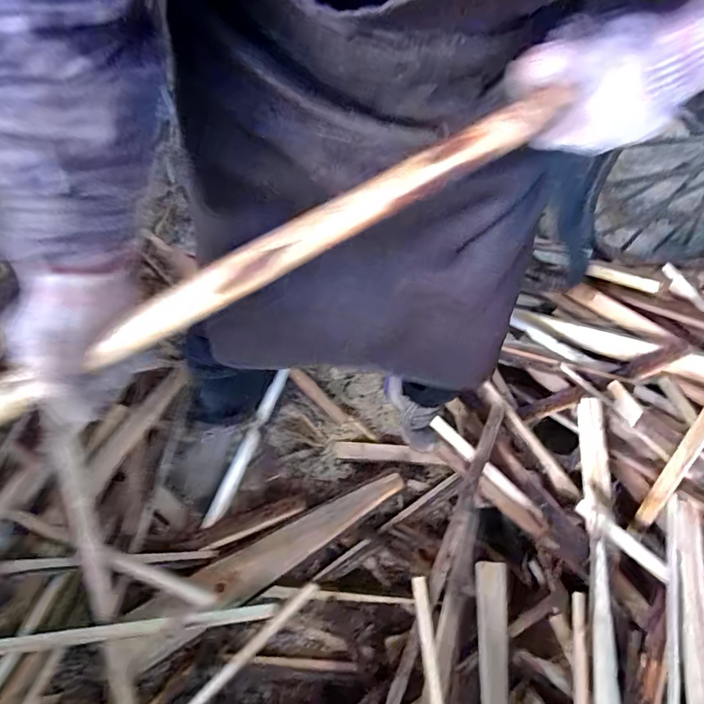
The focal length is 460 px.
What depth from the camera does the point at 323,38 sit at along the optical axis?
1.051 ft

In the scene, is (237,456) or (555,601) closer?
(555,601)

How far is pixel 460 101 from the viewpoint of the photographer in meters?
0.38

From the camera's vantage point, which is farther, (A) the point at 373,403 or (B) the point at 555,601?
(A) the point at 373,403

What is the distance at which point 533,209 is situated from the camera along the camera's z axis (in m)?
0.45

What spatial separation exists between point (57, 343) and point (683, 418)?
805 millimetres

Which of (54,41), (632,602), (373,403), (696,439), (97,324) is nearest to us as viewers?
(54,41)

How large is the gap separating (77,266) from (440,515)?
2.254 feet

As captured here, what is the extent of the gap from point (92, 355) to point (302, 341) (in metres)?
0.27

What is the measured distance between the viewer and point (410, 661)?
610mm

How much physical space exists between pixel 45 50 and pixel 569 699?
0.81 metres

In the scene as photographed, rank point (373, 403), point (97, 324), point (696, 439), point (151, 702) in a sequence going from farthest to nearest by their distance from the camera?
point (373, 403)
point (151, 702)
point (696, 439)
point (97, 324)

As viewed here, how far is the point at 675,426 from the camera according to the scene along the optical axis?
0.69 meters

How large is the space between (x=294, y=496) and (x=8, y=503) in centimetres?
41.9

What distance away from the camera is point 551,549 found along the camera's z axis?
0.69m

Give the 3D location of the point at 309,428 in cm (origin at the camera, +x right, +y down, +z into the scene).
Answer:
(-7.8, 15.0, 90.0)

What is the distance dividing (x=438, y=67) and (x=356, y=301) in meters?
0.26

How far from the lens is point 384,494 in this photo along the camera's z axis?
766mm

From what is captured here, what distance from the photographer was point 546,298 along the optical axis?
861 millimetres

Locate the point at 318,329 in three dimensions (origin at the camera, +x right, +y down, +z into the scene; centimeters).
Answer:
(-3.8, -2.6, 57.7)

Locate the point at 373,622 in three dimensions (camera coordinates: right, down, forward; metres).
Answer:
(0.036, 0.433, 0.715)

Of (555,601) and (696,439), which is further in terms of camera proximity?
(555,601)

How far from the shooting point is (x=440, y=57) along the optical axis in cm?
32.9
